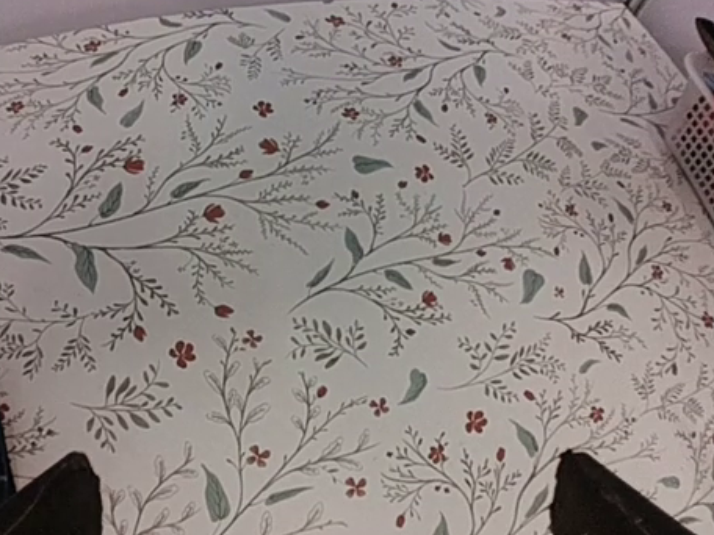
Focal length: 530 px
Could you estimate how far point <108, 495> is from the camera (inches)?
10.7 in or so.
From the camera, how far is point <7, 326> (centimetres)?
It's roughly 29.5 cm from the lens.
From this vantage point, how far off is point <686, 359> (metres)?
The depth is 0.414 m.
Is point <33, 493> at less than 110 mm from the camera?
yes
